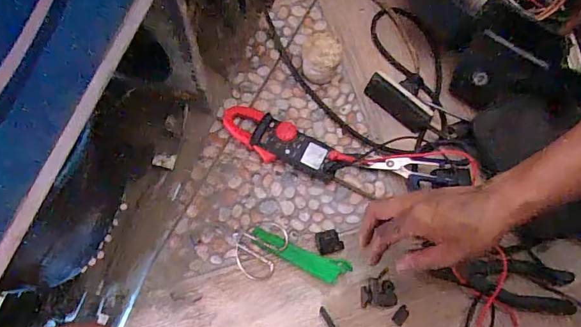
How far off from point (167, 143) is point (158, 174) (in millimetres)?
38

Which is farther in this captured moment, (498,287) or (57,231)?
(498,287)

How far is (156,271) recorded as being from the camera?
527 mm

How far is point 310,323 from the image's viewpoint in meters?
0.524

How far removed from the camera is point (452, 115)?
0.600m

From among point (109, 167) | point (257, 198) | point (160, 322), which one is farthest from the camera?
point (257, 198)

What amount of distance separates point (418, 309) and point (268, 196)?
0.809 ft

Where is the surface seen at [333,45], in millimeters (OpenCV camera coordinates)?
(63, -170, 592)

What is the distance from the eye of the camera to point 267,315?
1.726ft

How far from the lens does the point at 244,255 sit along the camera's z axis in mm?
545

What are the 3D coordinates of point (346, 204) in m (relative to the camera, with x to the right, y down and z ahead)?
(0.078, 0.058, 0.577)

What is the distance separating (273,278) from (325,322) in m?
0.086

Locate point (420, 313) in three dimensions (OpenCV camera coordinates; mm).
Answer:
(168, 194, 533)

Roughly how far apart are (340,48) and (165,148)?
0.943 feet

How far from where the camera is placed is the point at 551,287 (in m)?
0.553

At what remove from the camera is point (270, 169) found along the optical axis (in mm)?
584

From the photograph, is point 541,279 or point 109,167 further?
point 541,279

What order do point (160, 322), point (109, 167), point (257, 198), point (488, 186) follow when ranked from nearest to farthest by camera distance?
point (488, 186) → point (109, 167) → point (160, 322) → point (257, 198)

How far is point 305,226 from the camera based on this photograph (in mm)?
563

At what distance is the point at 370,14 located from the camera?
668 millimetres

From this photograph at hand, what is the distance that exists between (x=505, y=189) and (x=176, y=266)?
398 millimetres

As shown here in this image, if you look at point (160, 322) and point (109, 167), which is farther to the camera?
point (160, 322)

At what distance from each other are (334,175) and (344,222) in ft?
0.222
